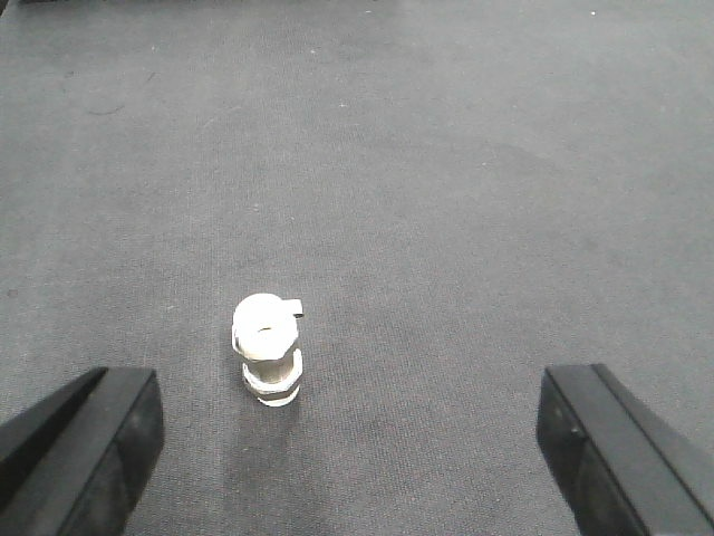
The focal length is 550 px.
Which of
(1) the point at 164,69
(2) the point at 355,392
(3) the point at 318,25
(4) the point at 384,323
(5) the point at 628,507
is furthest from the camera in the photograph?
(3) the point at 318,25

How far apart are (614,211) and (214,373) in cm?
39.8

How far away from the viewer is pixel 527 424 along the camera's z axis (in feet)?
1.28

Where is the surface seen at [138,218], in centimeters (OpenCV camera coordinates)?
(-19.2, -2.3, 51.7)

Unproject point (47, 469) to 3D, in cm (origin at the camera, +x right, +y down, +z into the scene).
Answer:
(-4.3, 3.3, 8.1)

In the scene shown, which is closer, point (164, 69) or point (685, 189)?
point (685, 189)

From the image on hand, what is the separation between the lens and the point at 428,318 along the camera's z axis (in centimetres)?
44.7

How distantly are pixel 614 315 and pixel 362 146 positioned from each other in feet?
0.96

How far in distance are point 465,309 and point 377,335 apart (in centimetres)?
7.8

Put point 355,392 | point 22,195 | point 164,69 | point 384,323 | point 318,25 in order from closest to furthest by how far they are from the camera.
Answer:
1. point 355,392
2. point 384,323
3. point 22,195
4. point 164,69
5. point 318,25

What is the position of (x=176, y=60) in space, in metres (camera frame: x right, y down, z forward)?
(-0.208, -0.227, 0.689)

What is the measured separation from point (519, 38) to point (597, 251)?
14.62 inches

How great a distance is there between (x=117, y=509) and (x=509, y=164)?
21.38 inches

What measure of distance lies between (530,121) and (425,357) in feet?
1.10

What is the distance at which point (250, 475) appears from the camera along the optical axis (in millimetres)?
367

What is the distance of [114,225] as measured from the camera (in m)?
0.51

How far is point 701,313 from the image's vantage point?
45.7 cm

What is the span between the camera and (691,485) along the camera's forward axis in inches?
2.95

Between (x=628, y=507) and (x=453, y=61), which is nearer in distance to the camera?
(x=628, y=507)

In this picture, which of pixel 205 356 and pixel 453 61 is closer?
pixel 205 356

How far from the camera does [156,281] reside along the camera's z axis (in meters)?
0.47

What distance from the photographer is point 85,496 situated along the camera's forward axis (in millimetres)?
78

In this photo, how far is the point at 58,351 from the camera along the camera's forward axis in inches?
16.70
